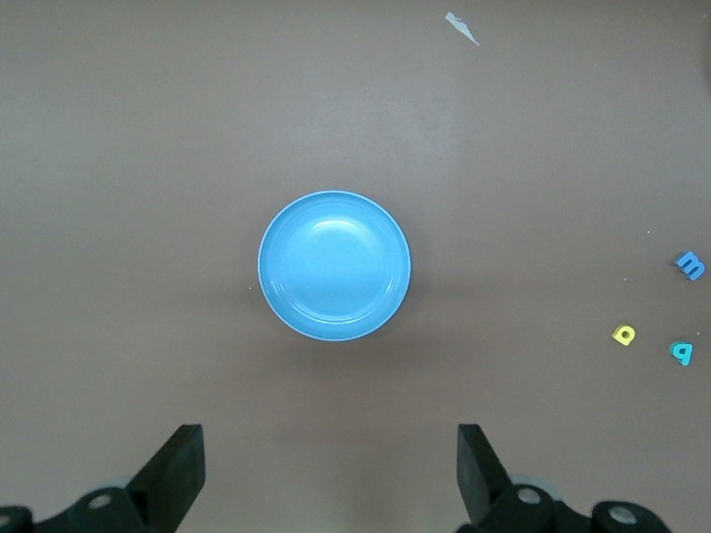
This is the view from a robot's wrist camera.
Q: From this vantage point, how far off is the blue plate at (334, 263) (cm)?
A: 57.3
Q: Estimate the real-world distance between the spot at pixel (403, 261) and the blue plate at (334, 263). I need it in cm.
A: 9.1
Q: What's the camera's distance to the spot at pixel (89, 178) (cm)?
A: 56.4
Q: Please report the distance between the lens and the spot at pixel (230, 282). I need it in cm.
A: 58.5
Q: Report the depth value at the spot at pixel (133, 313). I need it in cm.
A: 59.5
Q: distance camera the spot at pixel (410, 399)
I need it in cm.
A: 61.1
